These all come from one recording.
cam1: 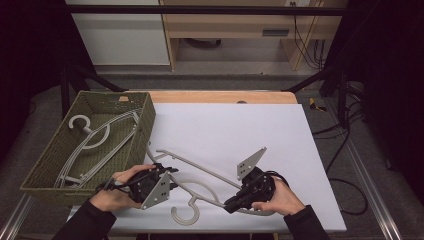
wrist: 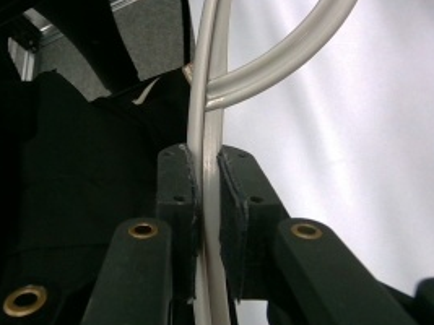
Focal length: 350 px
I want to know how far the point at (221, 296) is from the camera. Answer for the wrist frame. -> 3.7 inches.
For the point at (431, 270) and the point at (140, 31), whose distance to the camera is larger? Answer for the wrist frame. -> The point at (140, 31).
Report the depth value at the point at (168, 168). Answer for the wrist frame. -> 3.6 inches.
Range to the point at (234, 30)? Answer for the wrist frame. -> 10.6 inches.
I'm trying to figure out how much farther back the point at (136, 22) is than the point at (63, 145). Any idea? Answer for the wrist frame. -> 41.7 inches.
